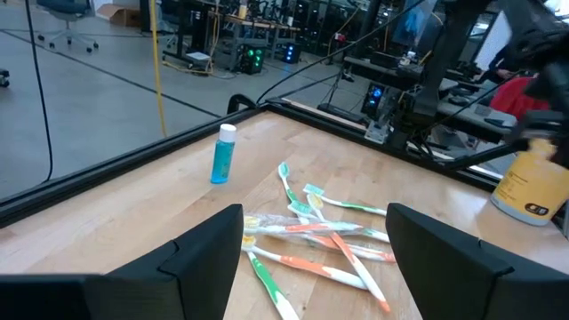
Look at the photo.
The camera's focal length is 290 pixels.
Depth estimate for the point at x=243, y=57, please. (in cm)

It's 503.8 cm away.

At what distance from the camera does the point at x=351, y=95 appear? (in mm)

It's roughly 4085 mm from the lens.

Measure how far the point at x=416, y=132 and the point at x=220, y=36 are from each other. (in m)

My estimate is 4.952 m.

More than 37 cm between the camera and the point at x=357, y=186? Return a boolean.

true

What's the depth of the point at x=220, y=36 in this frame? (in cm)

I'd say 495.3 cm.

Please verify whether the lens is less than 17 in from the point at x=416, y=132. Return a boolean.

false

